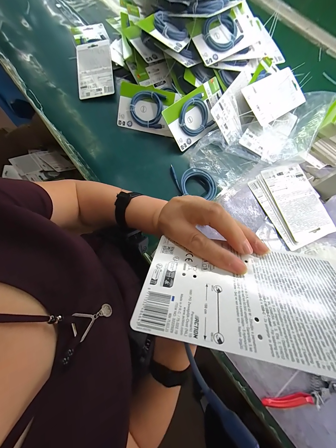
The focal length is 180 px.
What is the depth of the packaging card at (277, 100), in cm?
44.3
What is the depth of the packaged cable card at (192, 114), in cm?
43.9
